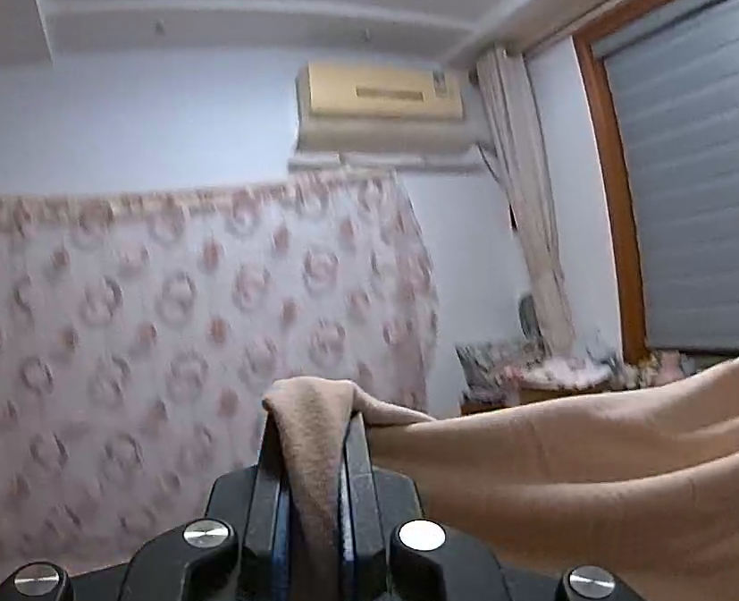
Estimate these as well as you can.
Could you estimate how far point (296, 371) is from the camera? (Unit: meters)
The depth is 2.250m.

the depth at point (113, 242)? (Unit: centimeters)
196.6cm from the camera.

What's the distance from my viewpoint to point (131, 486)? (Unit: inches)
Around 76.9in.

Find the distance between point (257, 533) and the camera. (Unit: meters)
I'd say 0.081m.

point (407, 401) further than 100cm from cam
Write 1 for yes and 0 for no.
1

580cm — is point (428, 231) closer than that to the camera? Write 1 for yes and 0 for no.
1

